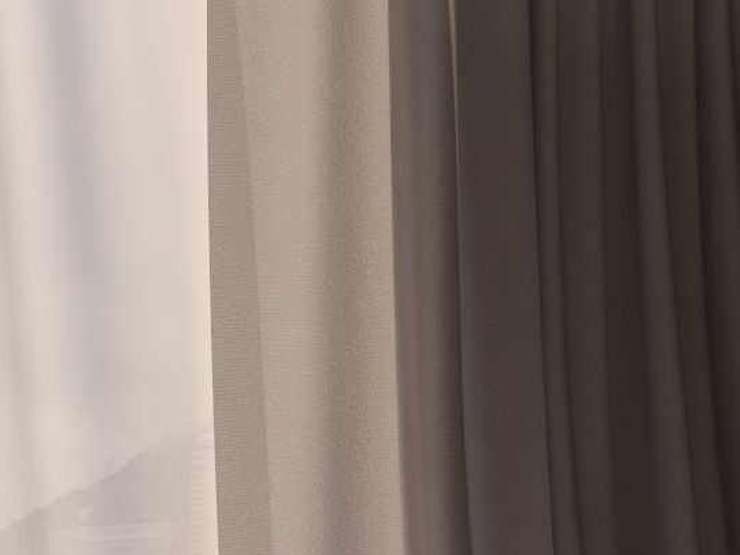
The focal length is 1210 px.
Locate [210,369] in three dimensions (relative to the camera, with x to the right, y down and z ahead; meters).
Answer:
(-0.20, 0.12, 1.59)

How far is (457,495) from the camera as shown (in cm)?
157

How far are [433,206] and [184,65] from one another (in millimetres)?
364

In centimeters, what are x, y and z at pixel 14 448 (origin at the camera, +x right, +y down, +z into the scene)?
(-40, 20, 145)

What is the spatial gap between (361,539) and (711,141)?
0.93 meters

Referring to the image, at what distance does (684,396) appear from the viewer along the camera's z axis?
1.77m

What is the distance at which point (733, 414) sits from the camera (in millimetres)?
1893

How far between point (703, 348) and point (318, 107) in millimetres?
719

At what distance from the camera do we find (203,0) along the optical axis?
65.4 inches

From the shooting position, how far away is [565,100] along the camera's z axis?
1892mm

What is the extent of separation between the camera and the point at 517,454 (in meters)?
1.68

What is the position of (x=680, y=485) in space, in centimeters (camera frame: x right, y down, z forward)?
(46, 31, 173)

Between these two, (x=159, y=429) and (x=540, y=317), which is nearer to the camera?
(x=159, y=429)

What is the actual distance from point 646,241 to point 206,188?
67 centimetres

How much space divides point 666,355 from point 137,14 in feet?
2.86

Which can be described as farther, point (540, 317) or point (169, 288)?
point (540, 317)

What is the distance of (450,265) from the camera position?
5.34ft

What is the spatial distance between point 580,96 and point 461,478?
664mm

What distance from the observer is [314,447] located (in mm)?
1609

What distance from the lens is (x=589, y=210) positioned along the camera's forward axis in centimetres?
184

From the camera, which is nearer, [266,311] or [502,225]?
[266,311]
